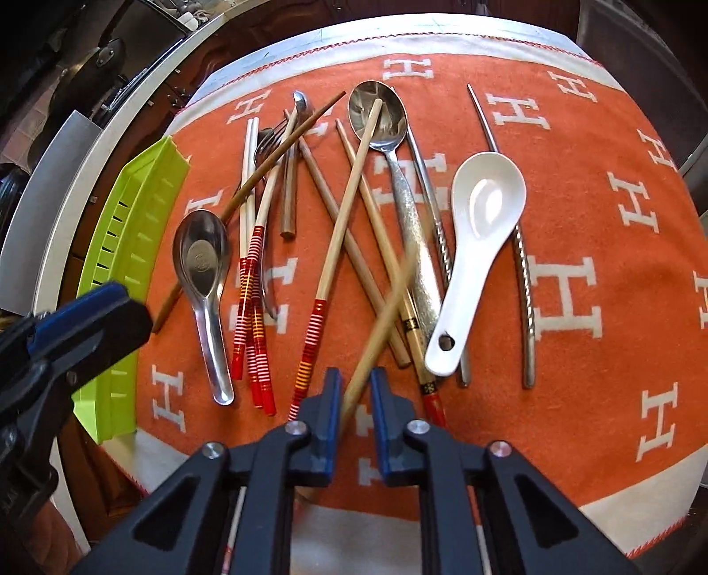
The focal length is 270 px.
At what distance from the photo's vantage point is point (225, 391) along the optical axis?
0.444ft

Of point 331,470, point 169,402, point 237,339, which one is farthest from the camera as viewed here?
point 169,402

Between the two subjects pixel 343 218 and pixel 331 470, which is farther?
pixel 343 218

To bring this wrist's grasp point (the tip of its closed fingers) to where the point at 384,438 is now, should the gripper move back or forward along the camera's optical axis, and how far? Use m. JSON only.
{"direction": "back", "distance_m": 0.053}

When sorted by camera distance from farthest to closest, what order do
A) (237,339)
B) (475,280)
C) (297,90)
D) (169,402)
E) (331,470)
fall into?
(297,90) → (169,402) → (237,339) → (475,280) → (331,470)

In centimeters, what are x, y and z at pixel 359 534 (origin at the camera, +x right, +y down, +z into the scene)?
(0.3, 12.4, 10.8)

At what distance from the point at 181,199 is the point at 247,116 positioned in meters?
0.109

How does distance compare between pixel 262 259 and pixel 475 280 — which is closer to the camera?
pixel 475 280

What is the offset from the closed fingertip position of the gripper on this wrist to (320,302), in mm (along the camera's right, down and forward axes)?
(-18, -38, 6)

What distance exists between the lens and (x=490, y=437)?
0.346 feet

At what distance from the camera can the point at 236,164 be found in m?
0.196

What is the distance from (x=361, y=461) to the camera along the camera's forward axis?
0.119 metres

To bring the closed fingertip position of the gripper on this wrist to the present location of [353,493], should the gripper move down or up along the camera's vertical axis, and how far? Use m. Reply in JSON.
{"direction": "down", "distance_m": 0.061}

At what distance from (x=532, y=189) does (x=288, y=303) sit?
0.523 feet

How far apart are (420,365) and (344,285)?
57 millimetres

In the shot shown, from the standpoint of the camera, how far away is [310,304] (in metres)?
0.145

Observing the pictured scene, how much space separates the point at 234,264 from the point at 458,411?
160 millimetres

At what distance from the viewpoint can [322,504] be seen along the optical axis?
11.8 centimetres

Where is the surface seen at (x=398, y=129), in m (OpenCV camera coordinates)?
(0.029, -0.116, 0.150)

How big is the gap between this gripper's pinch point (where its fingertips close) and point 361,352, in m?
0.014

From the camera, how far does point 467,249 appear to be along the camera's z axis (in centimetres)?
12.0

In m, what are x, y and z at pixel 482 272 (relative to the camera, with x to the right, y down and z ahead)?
(0.057, -0.015, 0.112)

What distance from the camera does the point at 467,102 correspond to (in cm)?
15.0

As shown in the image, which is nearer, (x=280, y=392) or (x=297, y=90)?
(x=280, y=392)

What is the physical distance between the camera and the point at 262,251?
150mm

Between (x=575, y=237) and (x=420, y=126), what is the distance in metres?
0.124
